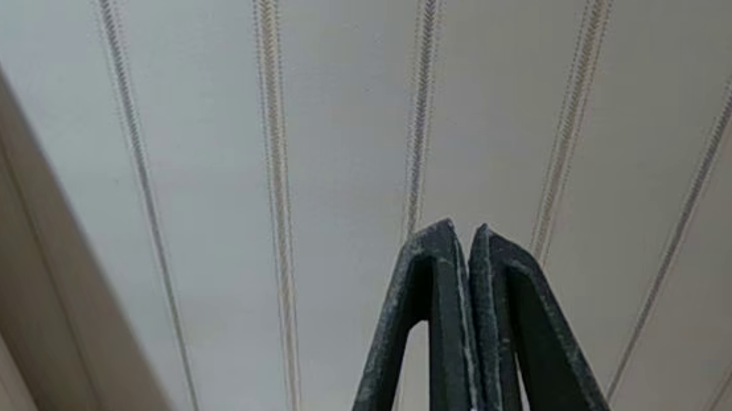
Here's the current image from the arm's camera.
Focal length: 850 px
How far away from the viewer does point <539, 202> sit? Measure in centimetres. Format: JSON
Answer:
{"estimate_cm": 77.0}
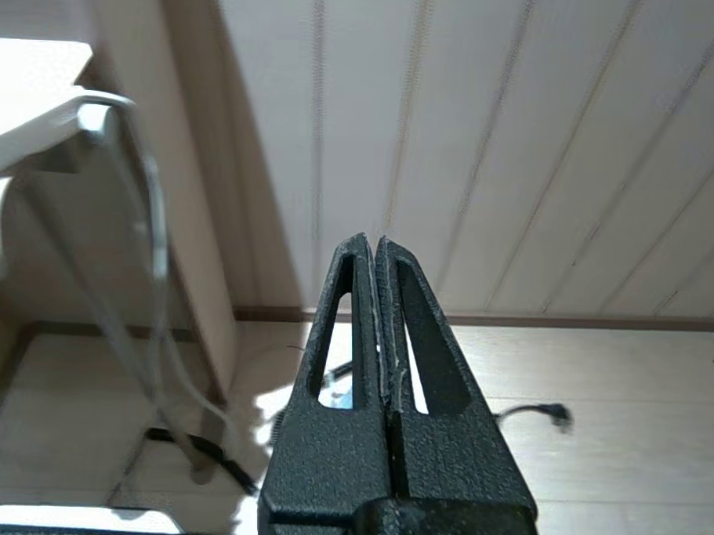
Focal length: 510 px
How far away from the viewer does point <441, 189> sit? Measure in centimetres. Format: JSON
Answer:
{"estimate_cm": 84.1}
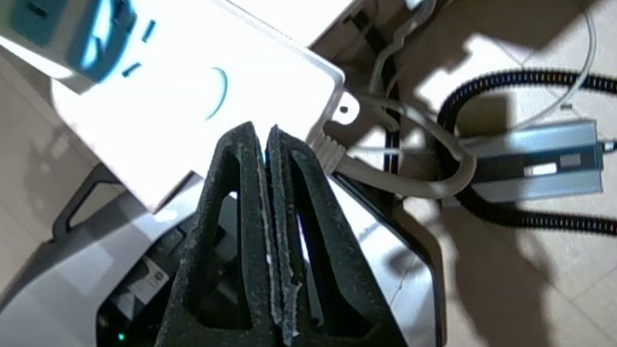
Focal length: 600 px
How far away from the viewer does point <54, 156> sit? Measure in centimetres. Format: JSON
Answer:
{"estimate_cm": 98.0}
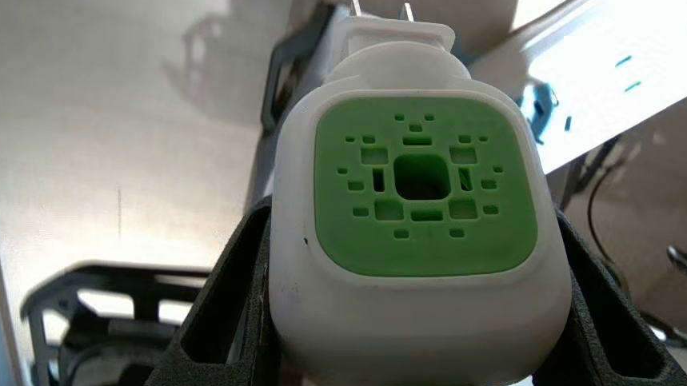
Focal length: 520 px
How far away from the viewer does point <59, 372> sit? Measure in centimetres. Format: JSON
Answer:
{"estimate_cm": 31.8}
